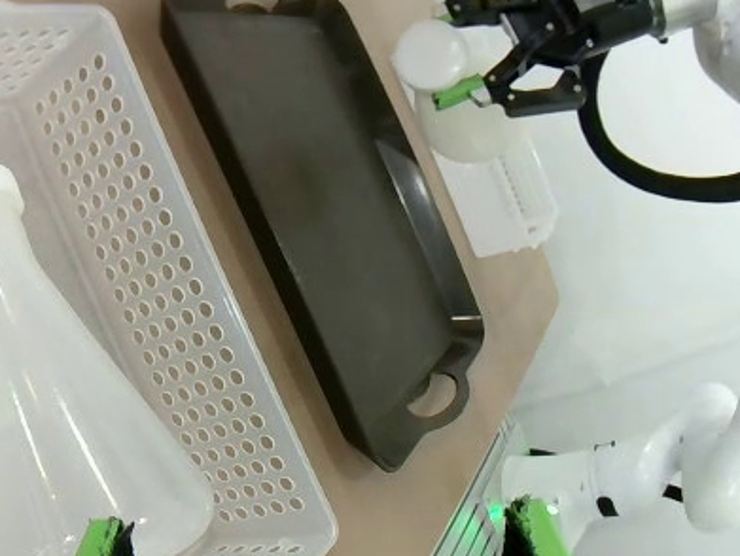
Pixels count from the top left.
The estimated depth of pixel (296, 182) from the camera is 52.8 cm.
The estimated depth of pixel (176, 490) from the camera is 24.0 cm.
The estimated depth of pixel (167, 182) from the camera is 30.0 cm.
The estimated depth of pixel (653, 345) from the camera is 176.0 cm.
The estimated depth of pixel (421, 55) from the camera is 46.7 cm.
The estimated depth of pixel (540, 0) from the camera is 45.9 cm.
